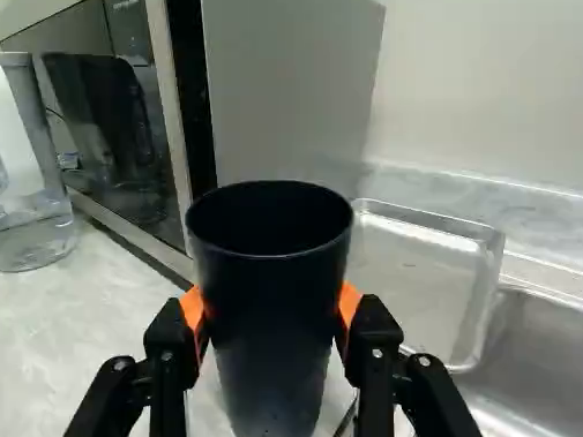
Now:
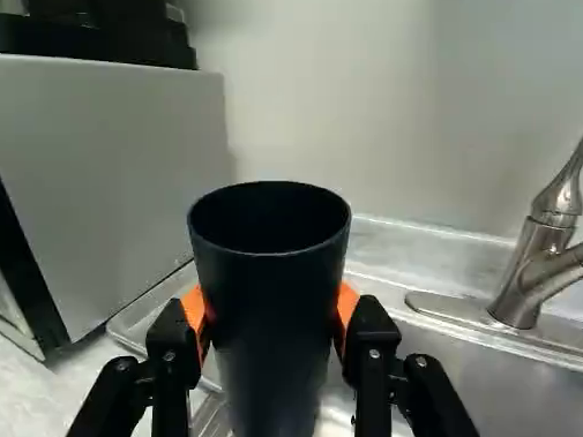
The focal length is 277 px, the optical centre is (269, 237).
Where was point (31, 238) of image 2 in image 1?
[217, 152]
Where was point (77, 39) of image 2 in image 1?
out of view
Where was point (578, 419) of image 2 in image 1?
out of view
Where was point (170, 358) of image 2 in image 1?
on the gripper
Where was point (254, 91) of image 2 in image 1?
[410, 34]
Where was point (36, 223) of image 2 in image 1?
[223, 136]
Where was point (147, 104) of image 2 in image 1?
[324, 25]
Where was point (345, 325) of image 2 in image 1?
on the gripper
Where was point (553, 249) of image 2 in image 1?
out of view
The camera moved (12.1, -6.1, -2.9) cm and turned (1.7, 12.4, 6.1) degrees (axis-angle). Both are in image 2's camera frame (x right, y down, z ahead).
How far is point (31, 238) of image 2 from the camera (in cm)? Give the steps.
Match in image 1: (217, 152)
Lens distortion: small
Corrected for the turn = (217, 152) rotated by (-1.7, -12.4, -6.1) degrees = (143, 165)
Parallax in x = 143 - 31 = 112 px
Pixels from centre = 143 - 269 = -126 px
Depth = (focal length * move right - pixels from centre * move ahead) / parallax = (277 * 12.1 - (-126) * (-2.9)) / 112 = (3351.7 - 365.4) / 112 = 2986.3 / 112 = 26.7 cm
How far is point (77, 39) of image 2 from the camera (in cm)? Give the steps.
Match in image 1: out of view, so can't triangulate
Depth: about 28.3 cm
